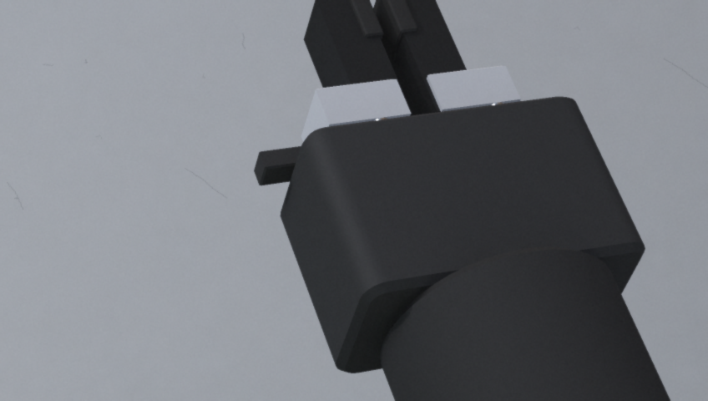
the point at (571, 292) z-depth - 52.7 cm
viewer distance to the point at (454, 329) - 52.5 cm
the point at (541, 113) depth - 57.5 cm
the point at (573, 112) depth from viewpoint - 57.8 cm
the point at (552, 163) camera range - 56.5 cm
the point at (382, 32) depth (from camera) - 59.5 cm
the point at (533, 156) depth estimate - 56.6 cm
estimated 3D distance, the point at (541, 113) to the point at (573, 112) - 0.9 cm
